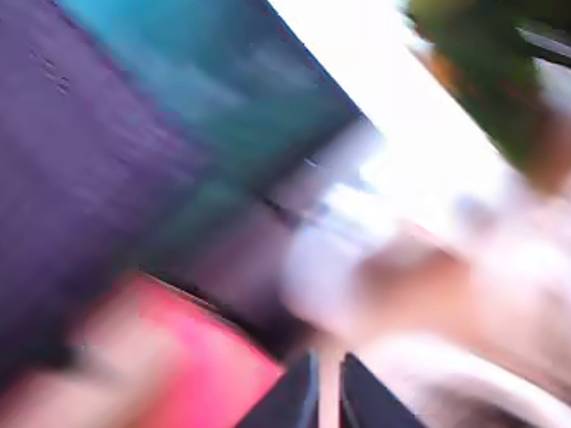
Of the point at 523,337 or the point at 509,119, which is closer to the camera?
the point at 523,337

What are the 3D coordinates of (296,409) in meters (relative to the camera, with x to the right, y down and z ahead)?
(0.002, 0.027, 0.107)

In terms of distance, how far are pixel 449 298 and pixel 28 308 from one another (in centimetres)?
30.9

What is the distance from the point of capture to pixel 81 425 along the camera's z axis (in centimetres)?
62.5

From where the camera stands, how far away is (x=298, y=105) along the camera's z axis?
47.4cm

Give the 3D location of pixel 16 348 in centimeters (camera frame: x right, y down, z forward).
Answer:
(-20.3, 10.1, 60.2)

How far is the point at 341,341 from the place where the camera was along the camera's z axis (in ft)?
1.70

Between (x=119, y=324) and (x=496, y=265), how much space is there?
0.900ft

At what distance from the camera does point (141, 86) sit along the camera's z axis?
0.48 metres

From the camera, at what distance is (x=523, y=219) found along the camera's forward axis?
464 mm

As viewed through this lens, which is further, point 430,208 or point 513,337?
point 430,208

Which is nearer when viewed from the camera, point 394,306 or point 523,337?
point 523,337

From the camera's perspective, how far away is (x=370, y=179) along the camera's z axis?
0.55 meters

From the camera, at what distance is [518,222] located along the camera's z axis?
46.4 centimetres

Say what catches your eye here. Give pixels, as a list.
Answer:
- red shoebox (205,389)

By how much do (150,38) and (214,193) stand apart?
11.0 cm

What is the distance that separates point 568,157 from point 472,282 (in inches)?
4.05

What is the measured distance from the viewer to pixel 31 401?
624 millimetres
